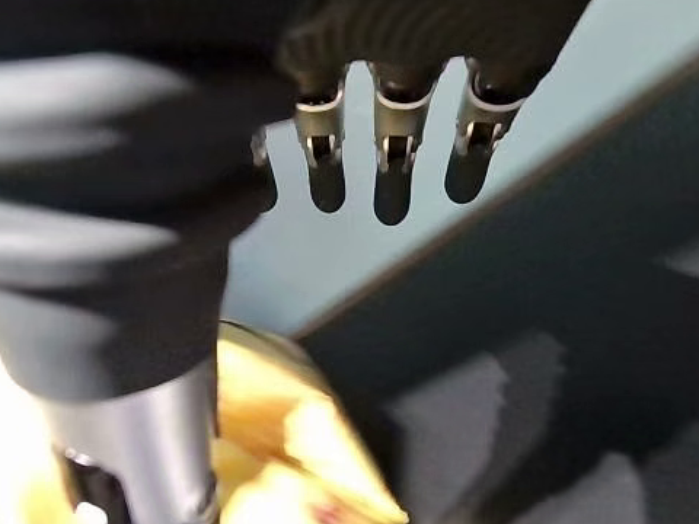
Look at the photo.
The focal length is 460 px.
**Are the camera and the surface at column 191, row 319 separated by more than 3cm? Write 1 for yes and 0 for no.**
1

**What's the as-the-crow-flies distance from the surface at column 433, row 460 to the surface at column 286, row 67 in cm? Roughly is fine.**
The actual distance between the surface at column 433, row 460 and the surface at column 286, row 67 is close to 19cm.

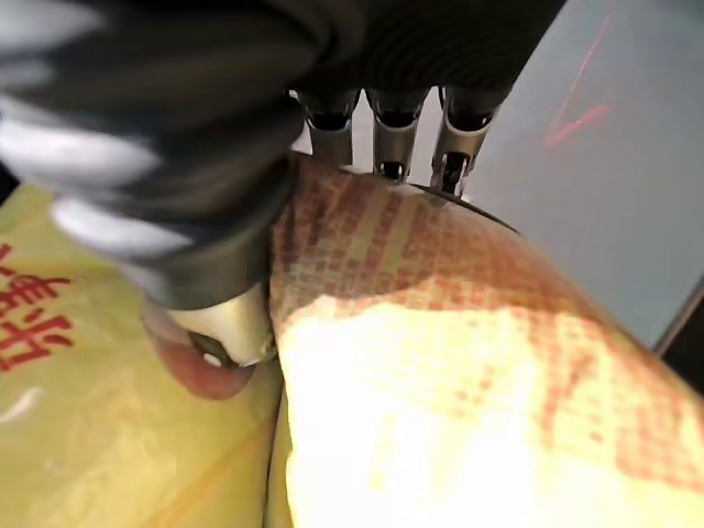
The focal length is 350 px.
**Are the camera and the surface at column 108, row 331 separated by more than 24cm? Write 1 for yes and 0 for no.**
0

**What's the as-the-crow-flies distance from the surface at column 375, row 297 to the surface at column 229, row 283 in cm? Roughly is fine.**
The actual distance between the surface at column 375, row 297 and the surface at column 229, row 283 is close to 3cm.

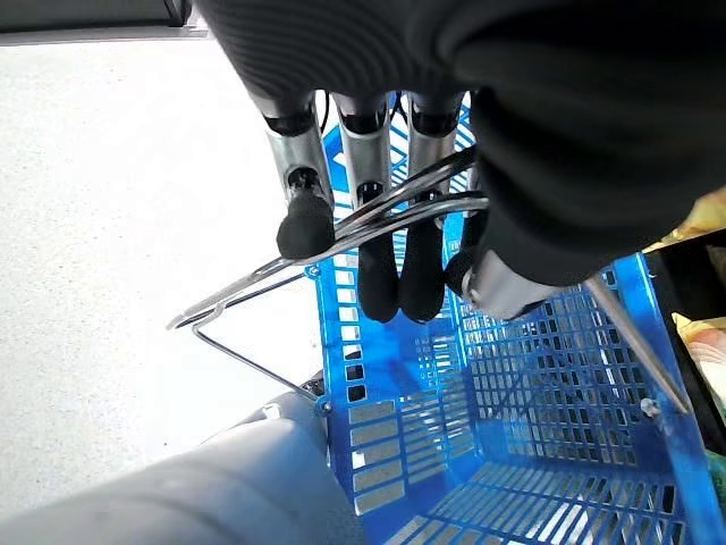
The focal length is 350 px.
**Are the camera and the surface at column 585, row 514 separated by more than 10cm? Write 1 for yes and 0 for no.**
1

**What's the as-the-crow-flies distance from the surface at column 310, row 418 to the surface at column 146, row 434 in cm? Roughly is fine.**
The actual distance between the surface at column 310, row 418 and the surface at column 146, row 434 is close to 35cm.

